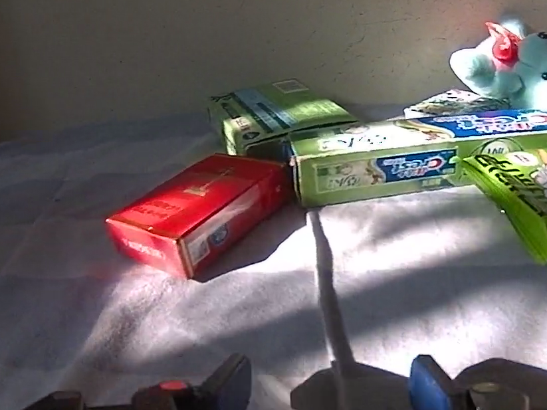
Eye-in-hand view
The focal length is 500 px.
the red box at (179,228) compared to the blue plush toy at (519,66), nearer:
red box
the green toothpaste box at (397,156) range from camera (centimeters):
26.6
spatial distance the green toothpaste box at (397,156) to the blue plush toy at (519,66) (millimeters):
145
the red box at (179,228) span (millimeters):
93
